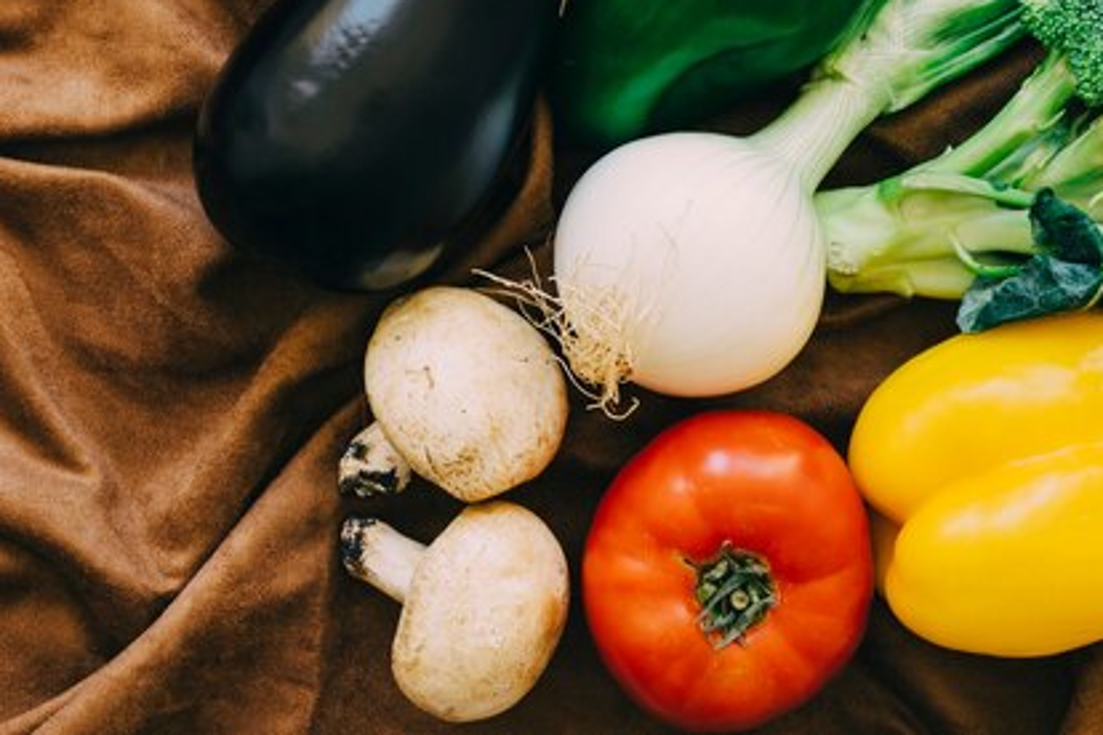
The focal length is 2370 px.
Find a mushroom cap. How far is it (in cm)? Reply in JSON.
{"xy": [480, 613], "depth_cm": 60.2}
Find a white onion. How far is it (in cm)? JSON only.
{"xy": [688, 264], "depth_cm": 60.9}
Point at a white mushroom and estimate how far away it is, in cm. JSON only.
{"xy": [456, 398], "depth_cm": 60.5}
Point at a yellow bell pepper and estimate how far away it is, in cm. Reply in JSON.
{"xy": [1019, 400], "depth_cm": 60.6}
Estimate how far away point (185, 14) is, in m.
0.668
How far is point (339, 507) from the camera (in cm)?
65.2
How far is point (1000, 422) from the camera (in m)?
0.606
